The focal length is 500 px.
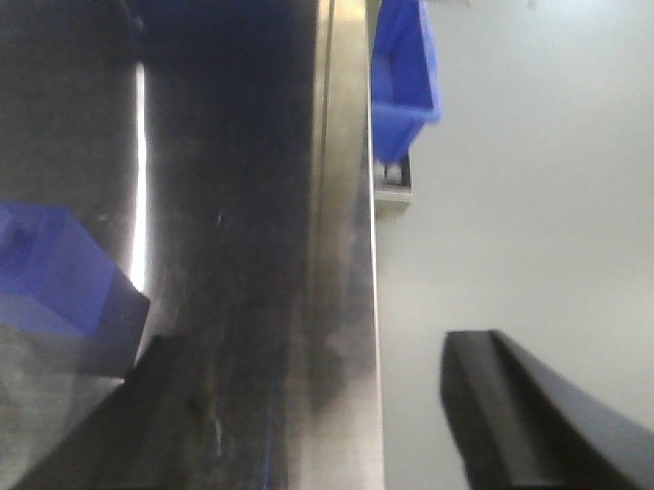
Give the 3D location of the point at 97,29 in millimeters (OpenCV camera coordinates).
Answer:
(-183, -159, 410)

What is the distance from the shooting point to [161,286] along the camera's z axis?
0.302 metres

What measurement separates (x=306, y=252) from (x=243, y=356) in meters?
0.075

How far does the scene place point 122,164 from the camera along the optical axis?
0.344m

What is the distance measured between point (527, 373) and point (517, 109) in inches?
56.08

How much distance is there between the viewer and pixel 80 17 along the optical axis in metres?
0.416

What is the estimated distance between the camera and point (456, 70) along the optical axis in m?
1.454

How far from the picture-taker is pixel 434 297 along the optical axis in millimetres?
1039

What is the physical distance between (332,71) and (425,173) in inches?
33.84

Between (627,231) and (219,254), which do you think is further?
(627,231)

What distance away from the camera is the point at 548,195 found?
124.1cm

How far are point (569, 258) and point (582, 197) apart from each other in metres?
0.210

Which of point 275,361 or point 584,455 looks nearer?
point 584,455

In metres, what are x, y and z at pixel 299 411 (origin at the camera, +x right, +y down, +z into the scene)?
(-0.014, 0.098, 0.271)

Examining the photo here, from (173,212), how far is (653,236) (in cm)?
113.0

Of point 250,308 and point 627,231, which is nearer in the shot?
point 250,308

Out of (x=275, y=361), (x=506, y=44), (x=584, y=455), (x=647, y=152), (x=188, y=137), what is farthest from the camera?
(x=506, y=44)

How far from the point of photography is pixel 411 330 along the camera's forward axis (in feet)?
3.420

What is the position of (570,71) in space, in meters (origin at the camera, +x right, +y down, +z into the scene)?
(0.706, -0.450, 1.475)

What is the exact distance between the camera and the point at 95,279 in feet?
0.893

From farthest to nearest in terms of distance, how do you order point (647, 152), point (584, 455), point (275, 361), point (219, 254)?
point (647, 152), point (219, 254), point (275, 361), point (584, 455)

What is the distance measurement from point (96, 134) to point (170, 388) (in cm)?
31.1

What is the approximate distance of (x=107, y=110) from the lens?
36.8cm
